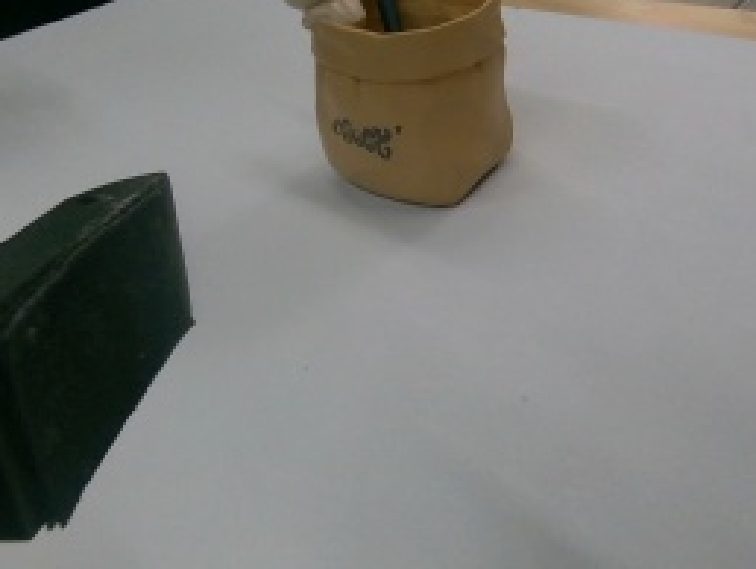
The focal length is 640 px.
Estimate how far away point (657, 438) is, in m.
0.167
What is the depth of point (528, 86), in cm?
35.1
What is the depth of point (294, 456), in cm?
17.9
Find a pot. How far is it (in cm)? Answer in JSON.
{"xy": [411, 104], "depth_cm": 23.8}
